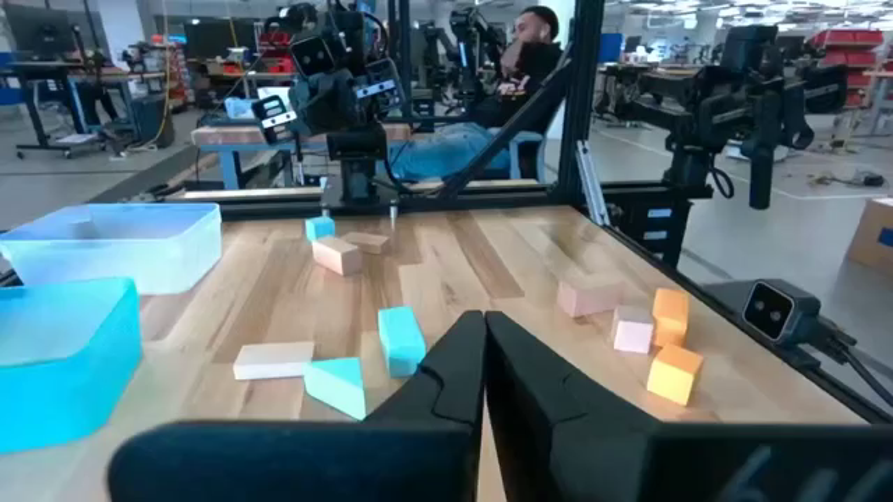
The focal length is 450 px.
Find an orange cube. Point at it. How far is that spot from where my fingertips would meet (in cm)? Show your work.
Where the fingertips would meet: at (491, 334), depth ≈ 11.0 cm
Orange cube: at (677, 363), depth ≈ 34.0 cm
Ahead = object depth - fingertip depth = 34.0 - 11.0 = 23.0 cm
Right of the fingertips ≈ 16.2 cm
Down from the fingertips ≈ 6.3 cm
Straight-line distance = sqrt(ahead^2 + right^2 + down^2) = sqrt(23.0^2 + 16.2^2 + 6.3^2) = 28.8 cm
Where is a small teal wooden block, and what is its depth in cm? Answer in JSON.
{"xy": [321, 225], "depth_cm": 62.5}
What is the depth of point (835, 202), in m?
3.78
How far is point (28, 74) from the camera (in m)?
3.76
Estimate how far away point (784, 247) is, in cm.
292.4
